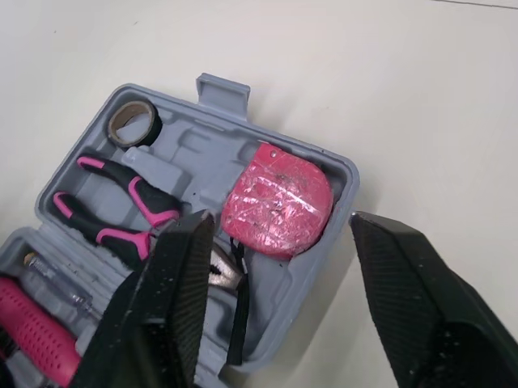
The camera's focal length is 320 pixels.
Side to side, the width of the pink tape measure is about 54 mm.
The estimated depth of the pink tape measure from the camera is 162 mm.
